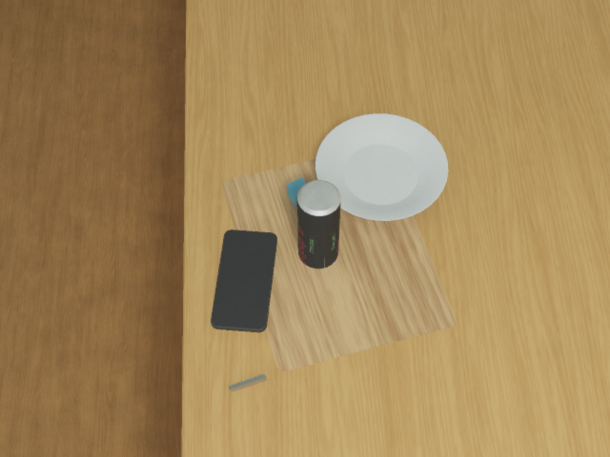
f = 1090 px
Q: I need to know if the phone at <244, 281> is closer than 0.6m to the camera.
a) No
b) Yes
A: a)
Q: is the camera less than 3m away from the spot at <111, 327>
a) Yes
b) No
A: a)
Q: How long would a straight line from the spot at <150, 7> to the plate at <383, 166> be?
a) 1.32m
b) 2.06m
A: a)
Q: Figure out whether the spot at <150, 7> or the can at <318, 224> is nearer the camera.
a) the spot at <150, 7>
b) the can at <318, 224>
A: b)
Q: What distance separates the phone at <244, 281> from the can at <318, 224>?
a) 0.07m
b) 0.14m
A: b)
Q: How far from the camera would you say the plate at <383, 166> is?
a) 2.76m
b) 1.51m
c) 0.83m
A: b)
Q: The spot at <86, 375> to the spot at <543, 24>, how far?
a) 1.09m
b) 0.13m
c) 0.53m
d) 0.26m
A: a)
